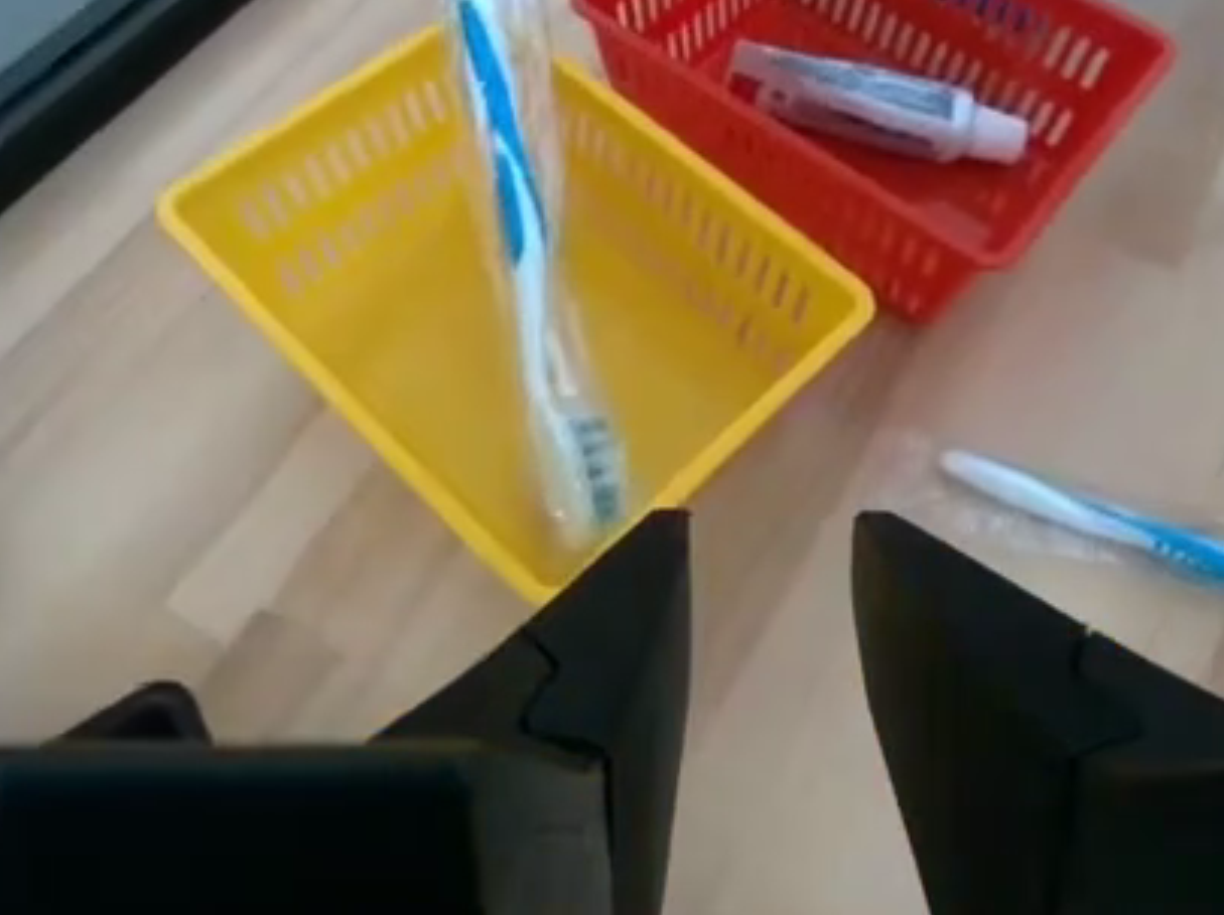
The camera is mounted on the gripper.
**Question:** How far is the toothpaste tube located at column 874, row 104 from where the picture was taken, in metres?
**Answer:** 0.32 m

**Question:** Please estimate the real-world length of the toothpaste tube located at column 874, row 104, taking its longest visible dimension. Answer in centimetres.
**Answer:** 10 cm

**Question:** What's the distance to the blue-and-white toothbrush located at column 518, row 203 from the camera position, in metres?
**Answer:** 0.24 m

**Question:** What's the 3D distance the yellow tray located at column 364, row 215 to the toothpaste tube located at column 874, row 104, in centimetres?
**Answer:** 16 cm

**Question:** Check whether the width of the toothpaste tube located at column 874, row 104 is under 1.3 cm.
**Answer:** no

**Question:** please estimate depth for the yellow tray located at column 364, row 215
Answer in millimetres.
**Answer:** 292 mm

